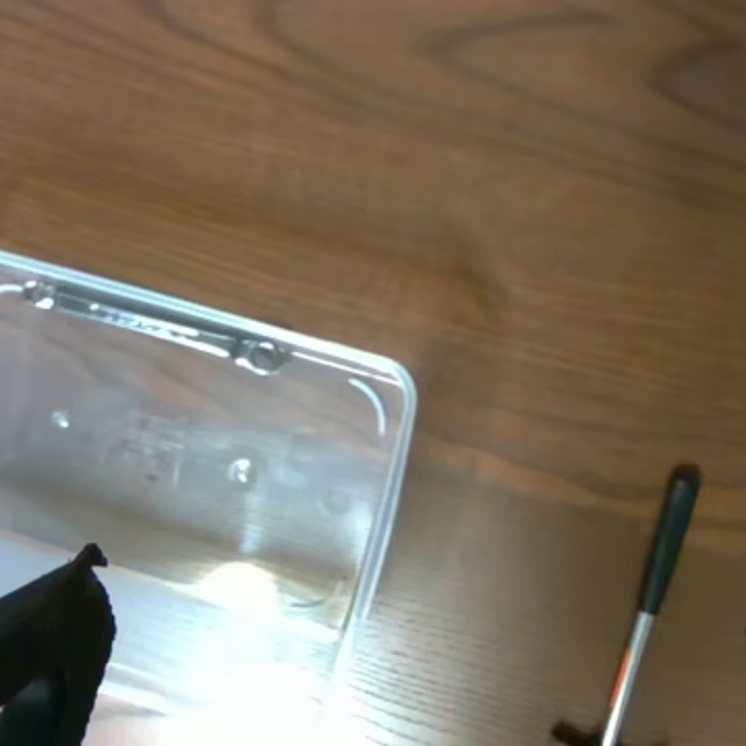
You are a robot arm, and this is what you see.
To centre the screwdriver at pixel (682, 485) in the photo, should the camera be panned left or right?
Right
Suppose the planner flips the frame vertically. Which side, left or right, holds the container at pixel (27, 411)?
Left
